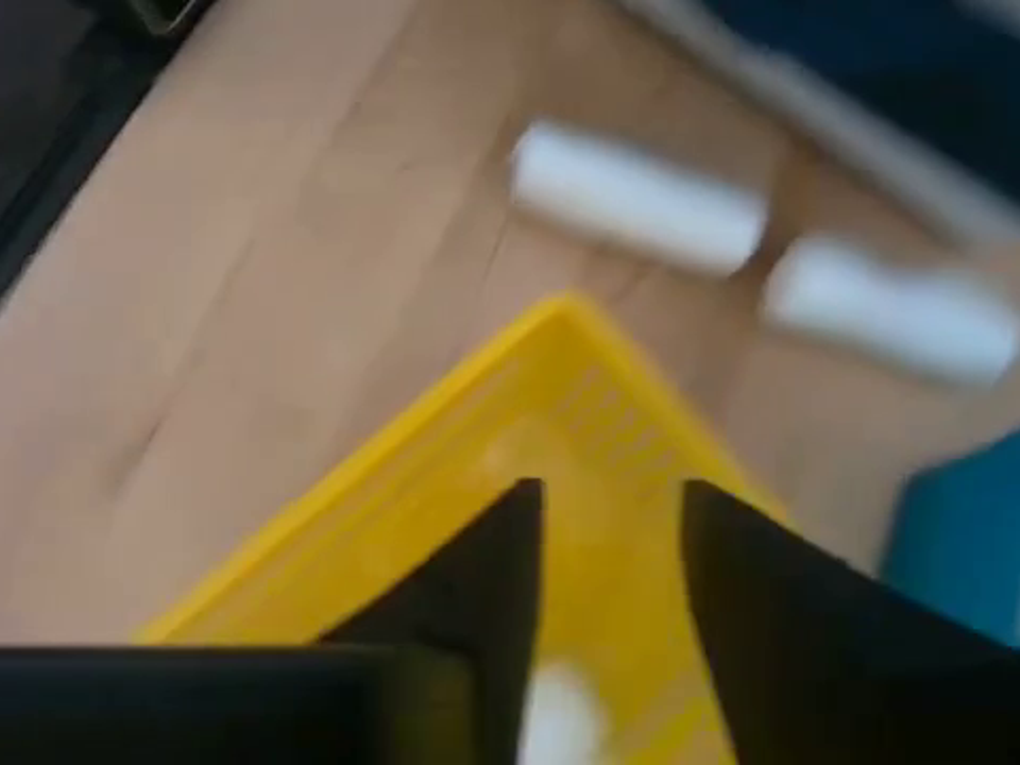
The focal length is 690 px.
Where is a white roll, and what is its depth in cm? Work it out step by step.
Location: (634, 200)
Endpoints: (512, 157), (757, 242)
Apparent span = sqrt((757 - 512)**2 + (242 - 157)**2) = 259 px
Actual span ~ 8.1 cm
Depth = focal length * actual span / apparent span = 690 * 8.1 / 259 = 21.6 cm
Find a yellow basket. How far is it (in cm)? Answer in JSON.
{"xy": [553, 411], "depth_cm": 21.6}
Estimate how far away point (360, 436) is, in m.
0.207
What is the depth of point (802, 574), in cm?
7.2
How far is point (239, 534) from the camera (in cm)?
20.0
